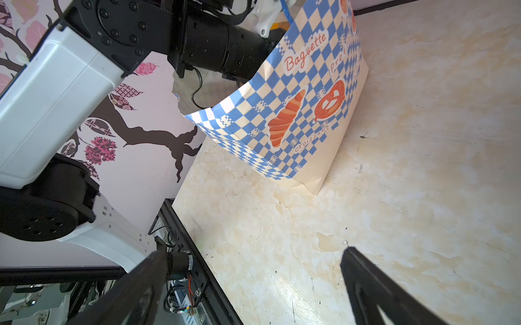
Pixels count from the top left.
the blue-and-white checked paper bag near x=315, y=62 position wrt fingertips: Right 72 millimetres / up 81 millimetres / forward 161 millimetres
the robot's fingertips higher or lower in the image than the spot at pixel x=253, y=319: Higher
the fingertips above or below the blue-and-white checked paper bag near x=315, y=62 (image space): Below
